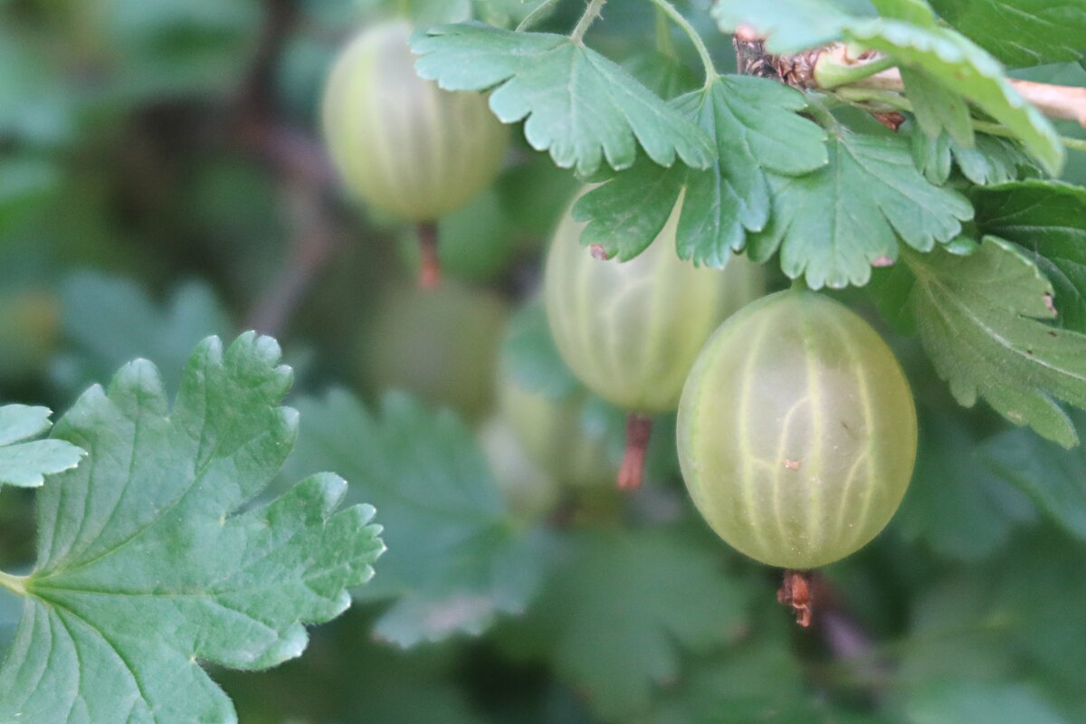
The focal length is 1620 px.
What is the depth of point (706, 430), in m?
0.11
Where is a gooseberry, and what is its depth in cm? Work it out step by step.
Position in the image: (637, 322)
Endpoints: (620, 485), (679, 201)
Apparent size = √((679 − 620)² + (485 − 201)²) = 290 px
Physical size ≈ 2.3 cm
Distance from the camera = focal length × physical size ÷ apparent size = 1620 × 2.3 ÷ 290 = 12.8 cm
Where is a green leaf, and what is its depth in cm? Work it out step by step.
Position in the image: (561, 97)
Endpoints: (416, 36), (711, 159)
Apparent size = √((711 − 416)² + (159 − 36)²) = 320 px
Physical size ≈ 2.2 cm
Distance from the camera = focal length × physical size ÷ apparent size = 1620 × 2.2 ÷ 320 = 11.1 cm
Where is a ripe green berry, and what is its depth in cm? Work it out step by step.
Position in the image: (797, 431)
Endpoints: (793, 292), (802, 567)
Apparent size = √((802 − 793)² + (567 − 292)²) = 275 px
Physical size ≈ 1.9 cm
Distance from the camera = focal length × physical size ÷ apparent size = 1620 × 1.9 ÷ 275 = 11.2 cm
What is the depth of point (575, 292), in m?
0.13
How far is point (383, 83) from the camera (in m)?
0.14
